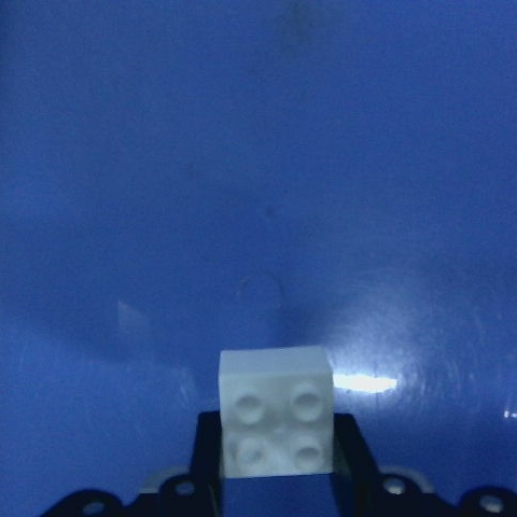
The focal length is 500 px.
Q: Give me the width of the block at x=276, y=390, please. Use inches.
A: About 1.2 in, judging by the image.
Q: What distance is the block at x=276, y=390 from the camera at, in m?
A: The camera is 0.134 m from the block at x=276, y=390.
